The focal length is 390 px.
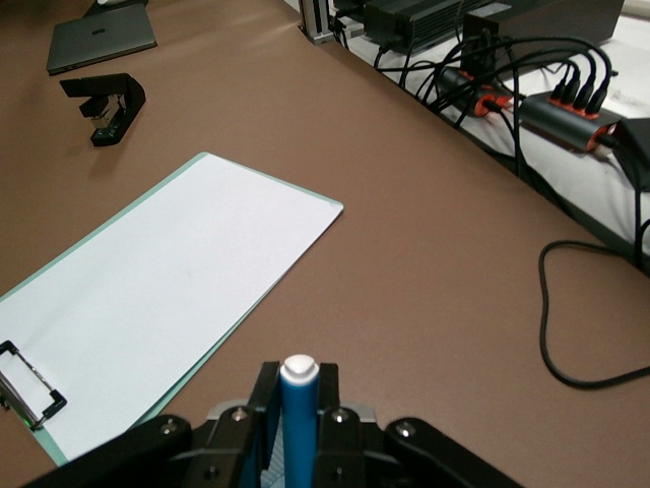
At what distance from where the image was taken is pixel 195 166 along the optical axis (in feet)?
1.59

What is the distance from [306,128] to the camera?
51.4 centimetres

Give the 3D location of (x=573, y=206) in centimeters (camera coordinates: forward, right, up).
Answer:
(38.2, 24.1, 3.8)

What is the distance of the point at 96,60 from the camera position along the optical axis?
76.3 centimetres

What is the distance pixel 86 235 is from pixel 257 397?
0.38m

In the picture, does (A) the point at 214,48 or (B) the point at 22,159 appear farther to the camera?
(A) the point at 214,48

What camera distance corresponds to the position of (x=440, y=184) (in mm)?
411

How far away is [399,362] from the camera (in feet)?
0.94

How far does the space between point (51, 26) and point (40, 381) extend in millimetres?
1055

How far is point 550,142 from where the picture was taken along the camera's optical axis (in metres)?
0.45

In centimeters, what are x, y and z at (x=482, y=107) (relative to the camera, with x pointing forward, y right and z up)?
(48.9, 19.5, 17.3)

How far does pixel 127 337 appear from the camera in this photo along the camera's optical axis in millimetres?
325

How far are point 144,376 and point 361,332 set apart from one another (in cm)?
16.9

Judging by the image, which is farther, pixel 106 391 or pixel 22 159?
pixel 22 159

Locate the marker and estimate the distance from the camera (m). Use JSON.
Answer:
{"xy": [299, 417], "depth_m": 0.143}

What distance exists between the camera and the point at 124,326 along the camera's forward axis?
33.2 cm

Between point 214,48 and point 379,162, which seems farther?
point 214,48

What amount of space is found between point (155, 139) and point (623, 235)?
0.56 m
